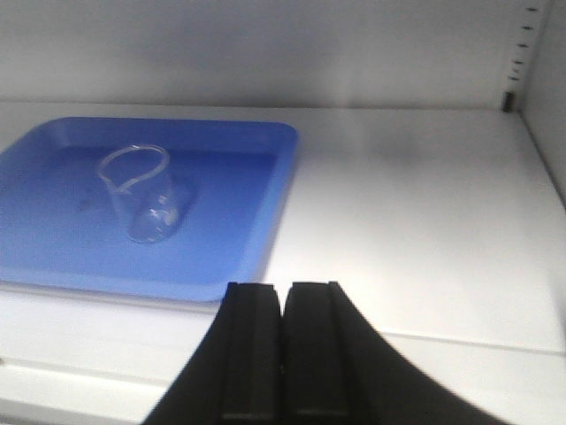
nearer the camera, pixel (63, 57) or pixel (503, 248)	pixel (503, 248)
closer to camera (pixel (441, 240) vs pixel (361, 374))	pixel (361, 374)
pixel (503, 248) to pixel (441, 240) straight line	5 cm
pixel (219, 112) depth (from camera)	60 cm
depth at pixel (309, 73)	55 cm
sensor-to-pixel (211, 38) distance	55 cm
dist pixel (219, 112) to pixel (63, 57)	23 cm
